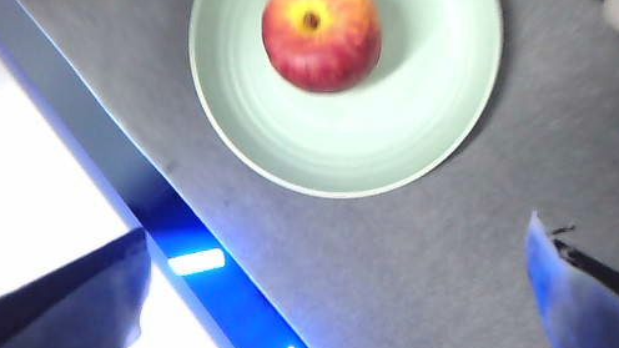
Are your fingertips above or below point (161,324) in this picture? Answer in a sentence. In the picture, the fingertips are above point (161,324).
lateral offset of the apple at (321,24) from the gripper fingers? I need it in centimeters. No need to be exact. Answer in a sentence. The sideways correction needed to align the end effector with the apple at (321,24) is 1 cm to the left.
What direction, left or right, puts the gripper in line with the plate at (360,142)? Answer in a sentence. To line up with the plate at (360,142), the gripper must shift right.
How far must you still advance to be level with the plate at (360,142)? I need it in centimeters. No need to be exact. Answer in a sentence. Counting only the direction the gripper points, the plate at (360,142) is ahead of the jaw tips by 23 cm.
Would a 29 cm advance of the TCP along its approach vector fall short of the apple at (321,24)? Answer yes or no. No.
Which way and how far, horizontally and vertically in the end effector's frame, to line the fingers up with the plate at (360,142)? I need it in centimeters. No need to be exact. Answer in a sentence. Move the gripper 1 cm to the right and 7 cm down.
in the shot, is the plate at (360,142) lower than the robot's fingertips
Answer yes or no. No.
